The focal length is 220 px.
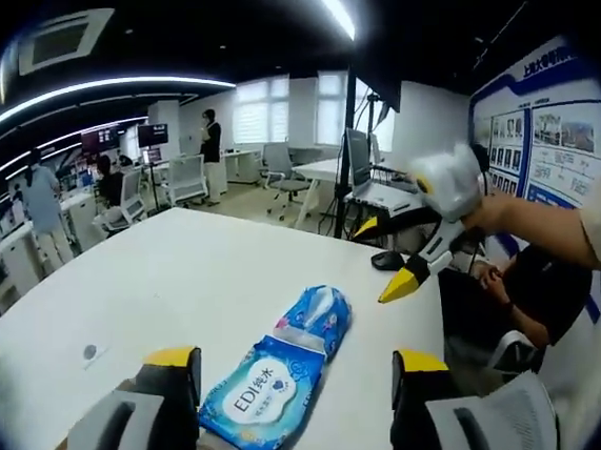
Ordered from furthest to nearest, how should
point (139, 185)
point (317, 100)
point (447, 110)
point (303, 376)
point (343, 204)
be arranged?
1. point (317, 100)
2. point (447, 110)
3. point (139, 185)
4. point (343, 204)
5. point (303, 376)

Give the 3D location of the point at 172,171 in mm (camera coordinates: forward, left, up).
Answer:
(2166, 1441, 638)

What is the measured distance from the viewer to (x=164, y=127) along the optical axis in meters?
2.772

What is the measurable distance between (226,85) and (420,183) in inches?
212.92

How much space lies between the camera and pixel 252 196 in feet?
12.520

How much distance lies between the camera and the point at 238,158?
14.525 ft

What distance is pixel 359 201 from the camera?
76.2 cm

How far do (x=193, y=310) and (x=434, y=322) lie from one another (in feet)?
1.639

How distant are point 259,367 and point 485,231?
356 millimetres

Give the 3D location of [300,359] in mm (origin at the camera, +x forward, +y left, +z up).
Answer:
(271, 0, -188)

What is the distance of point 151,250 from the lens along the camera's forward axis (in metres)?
0.608

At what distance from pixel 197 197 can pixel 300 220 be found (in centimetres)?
131.4

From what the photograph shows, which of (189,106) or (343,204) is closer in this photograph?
(343,204)

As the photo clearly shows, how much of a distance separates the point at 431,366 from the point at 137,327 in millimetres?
485

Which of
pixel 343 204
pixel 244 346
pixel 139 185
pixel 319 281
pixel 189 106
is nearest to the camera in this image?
pixel 244 346

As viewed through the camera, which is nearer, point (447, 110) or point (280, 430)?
point (280, 430)

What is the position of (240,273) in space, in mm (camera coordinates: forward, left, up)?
(519, 147, -118)

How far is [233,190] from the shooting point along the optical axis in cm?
416.9

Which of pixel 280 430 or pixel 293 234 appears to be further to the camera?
pixel 293 234

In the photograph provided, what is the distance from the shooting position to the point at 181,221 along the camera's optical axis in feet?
2.753

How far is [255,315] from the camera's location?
0.393m

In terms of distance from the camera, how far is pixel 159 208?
3065 millimetres

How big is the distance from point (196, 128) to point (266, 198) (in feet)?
10.743
